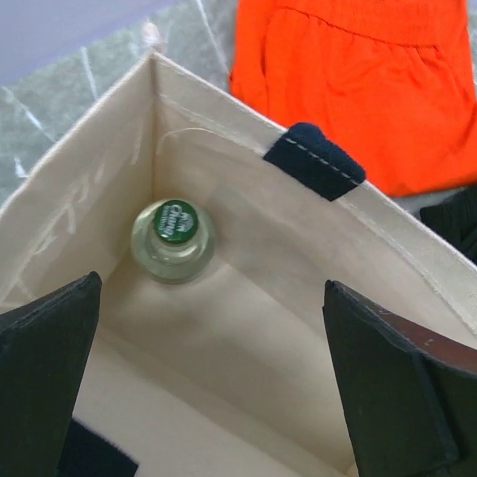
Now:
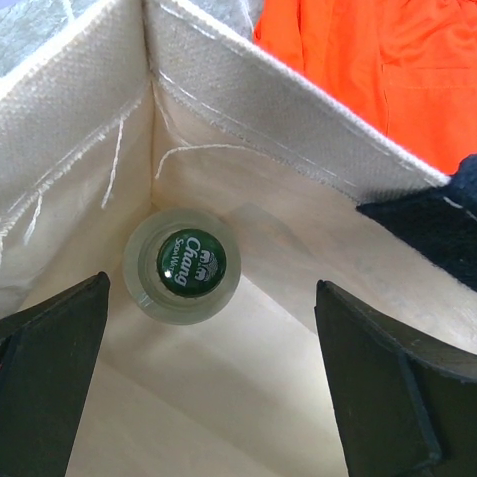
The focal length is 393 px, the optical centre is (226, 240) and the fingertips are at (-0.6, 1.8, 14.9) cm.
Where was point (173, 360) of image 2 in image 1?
[177, 331]
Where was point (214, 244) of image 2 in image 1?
[190, 209]
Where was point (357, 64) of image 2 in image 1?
[309, 97]
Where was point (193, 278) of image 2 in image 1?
[177, 230]
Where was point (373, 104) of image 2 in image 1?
[324, 126]
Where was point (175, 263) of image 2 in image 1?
[164, 221]
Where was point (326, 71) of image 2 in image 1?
[286, 103]
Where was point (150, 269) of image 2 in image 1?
[150, 234]
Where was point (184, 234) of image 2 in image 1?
[169, 203]
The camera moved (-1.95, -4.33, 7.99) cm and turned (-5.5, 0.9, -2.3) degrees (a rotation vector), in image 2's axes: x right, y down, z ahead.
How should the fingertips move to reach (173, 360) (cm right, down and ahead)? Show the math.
Match in image 1: (177, 331)
Lens distortion: small
Without the rotation = (177, 331) rotated by (5.5, -0.9, 2.3) degrees = (169, 290)
Disparity in y = 290 − 360 = -70 px
Pixels from centre = 290 − 240 = 50 px
Depth = (focal length × move down − pixels from centre × move ahead) / disparity = (393 × (-4.33) − 50 × 7.99) / (-70) = (-1701.69 − 399.5) / (-70) = -2101.19 / (-70) = 30.0 cm
Right of the camera = (x − centre x) × depth / focal length = (173 − 226) × 30.0 / 393 = -4.0 cm
Down from the camera = (y − centre y) × depth / focal length = (360 − 240) × 30.0 / 393 = 9.2 cm
From the fingertips = (right, down, depth) − fingertips = (-4.0, 9.2, 30.0) − (-0.6, 1.8, 14.9) = (-3.4, 7.4, 15.1) cm
Would the fingertips close on that exact spot? no
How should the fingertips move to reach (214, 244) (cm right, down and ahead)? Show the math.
Match in image 1: (190, 209)
Lens distortion: small
Without the rotation = (190, 209) rotated by (5.5, -0.9, 2.3) degrees = (185, 169)
Disparity in y = 169 − 244 = -75 px
Pixels from centre = 169 − 240 = -71 px
Depth = (focal length × move down − pixels from centre × move ahead) / disparity = (393 × (-4.33) − (-71) × 7.99) / (-75) = (-1701.69 − (-567.29)) / (-75) = -1134.4 / (-75) = 15.1 cm
Right of the camera = (x − centre x) × depth / focal length = (214 − 226) × 15.1 / 393 = -0.5 cm
Down from the camera = (y − centre y) × depth / focal length = (244 − 240) × 15.1 / 393 = 0.2 cm
From the fingertips = (right, down, depth) − fingertips = (-0.5, 0.2, 15.1) − (-0.6, 1.8, 14.9) = (0.1, -1.6, 0.2) cm
Would the fingertips close on that exact spot? maybe
